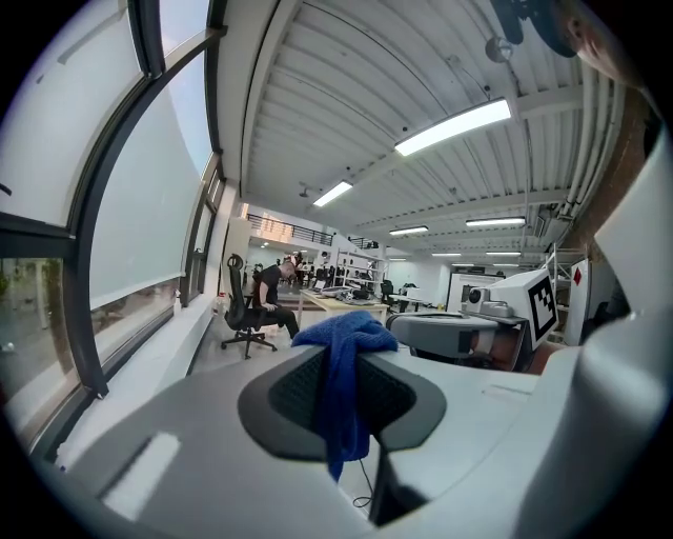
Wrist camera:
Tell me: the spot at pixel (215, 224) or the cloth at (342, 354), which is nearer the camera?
cloth at (342, 354)
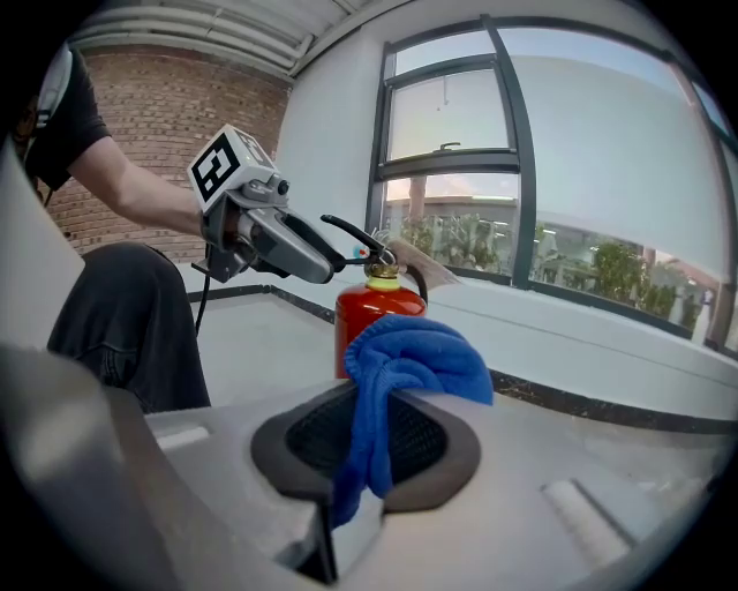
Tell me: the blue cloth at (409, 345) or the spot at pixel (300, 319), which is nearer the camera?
blue cloth at (409, 345)
